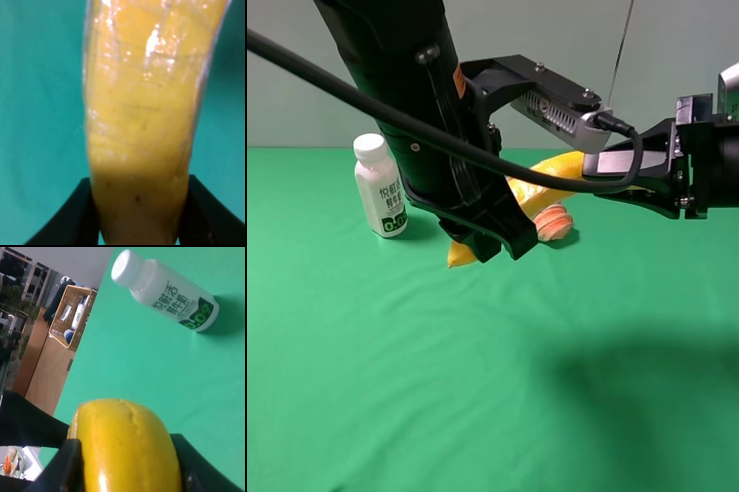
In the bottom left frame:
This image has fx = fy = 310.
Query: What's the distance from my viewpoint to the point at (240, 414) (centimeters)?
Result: roughly 34.3 centimeters
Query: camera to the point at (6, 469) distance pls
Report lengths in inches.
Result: roughly 62.5 inches
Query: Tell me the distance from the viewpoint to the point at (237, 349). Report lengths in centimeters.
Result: roughly 37.7 centimeters
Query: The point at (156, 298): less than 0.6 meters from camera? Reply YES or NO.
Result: YES
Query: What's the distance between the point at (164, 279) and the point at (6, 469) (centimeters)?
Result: roughly 151.6 centimeters
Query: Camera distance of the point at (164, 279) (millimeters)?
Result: roughly 367 millimeters
